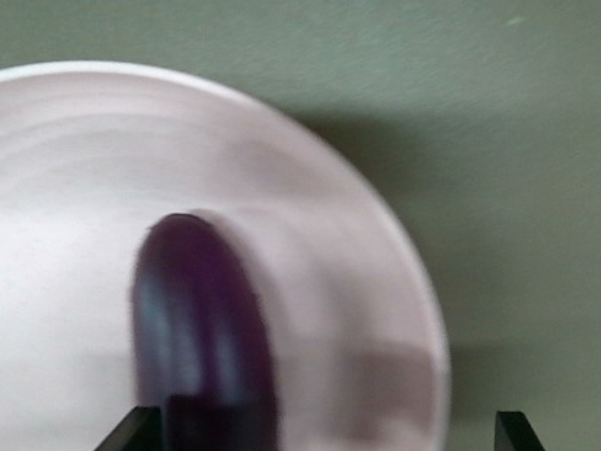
How big is the gap between the gripper tips and the plate at <40, 169>?
[1] 18.7 cm
[2] 29.9 cm
[3] 47.7 cm
[4] 11.7 cm
4
